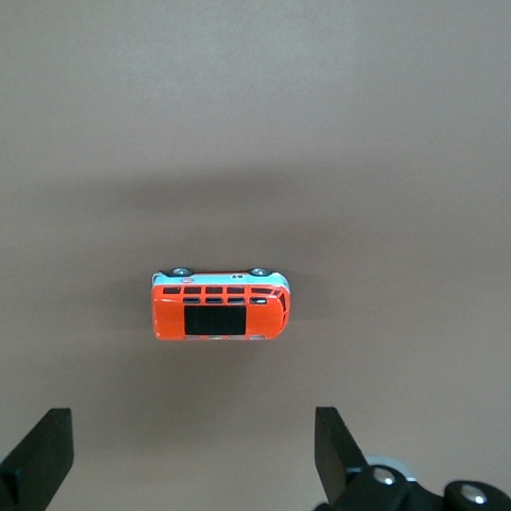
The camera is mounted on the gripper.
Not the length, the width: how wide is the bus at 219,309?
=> Approx. 6.0 cm
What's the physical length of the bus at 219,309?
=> Approx. 11.8 cm
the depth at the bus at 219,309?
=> Approx. 34.0 cm
